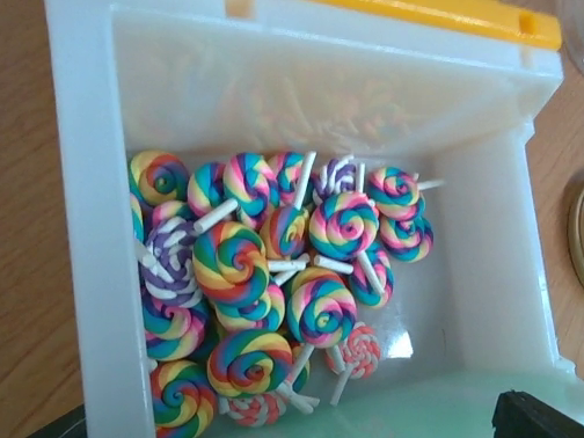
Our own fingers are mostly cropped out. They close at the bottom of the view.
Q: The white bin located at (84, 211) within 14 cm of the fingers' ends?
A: Yes.
